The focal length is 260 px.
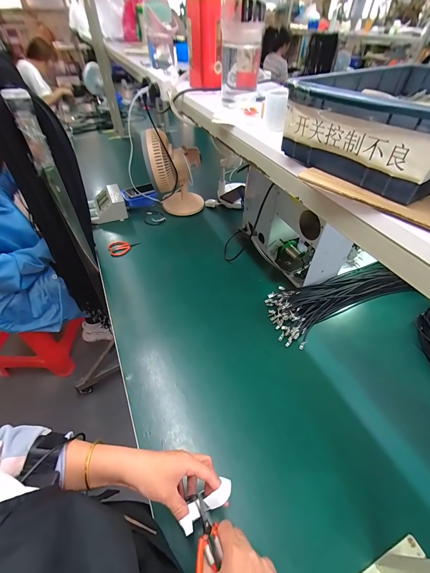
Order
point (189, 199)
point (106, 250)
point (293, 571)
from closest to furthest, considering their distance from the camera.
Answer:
point (293, 571)
point (106, 250)
point (189, 199)

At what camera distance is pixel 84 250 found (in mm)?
901

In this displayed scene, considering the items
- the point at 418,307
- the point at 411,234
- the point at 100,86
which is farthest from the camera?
the point at 100,86

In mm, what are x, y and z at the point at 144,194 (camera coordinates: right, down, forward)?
(-313, -408, 1135)

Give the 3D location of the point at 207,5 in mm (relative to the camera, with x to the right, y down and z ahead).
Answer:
(-15, -590, 535)

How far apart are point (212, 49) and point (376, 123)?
1.931 feet

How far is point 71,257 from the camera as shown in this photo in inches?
38.20

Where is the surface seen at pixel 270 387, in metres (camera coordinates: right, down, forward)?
(0.142, 0.258, 0.654)

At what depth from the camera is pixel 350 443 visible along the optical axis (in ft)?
1.849

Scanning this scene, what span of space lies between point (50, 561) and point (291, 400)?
0.541m

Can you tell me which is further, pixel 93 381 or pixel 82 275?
pixel 93 381

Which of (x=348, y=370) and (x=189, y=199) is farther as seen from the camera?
(x=189, y=199)

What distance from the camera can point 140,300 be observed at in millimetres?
858

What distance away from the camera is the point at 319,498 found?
1.649 feet

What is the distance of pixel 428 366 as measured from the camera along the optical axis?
0.651 m

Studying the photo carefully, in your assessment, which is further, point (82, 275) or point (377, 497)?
point (82, 275)

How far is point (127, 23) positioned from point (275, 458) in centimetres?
214.0

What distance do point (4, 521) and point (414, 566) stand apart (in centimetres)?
50.7

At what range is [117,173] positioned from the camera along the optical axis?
1496 millimetres

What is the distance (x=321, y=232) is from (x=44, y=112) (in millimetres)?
766

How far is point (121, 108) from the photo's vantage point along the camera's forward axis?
213.0cm

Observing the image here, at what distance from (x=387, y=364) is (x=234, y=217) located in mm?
774

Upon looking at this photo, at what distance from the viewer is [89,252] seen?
3.016 feet
